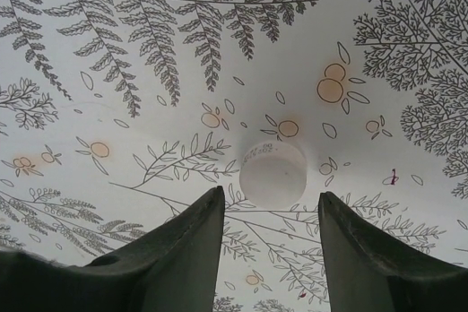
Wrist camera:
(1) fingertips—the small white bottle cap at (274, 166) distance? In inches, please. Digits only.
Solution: 0.5
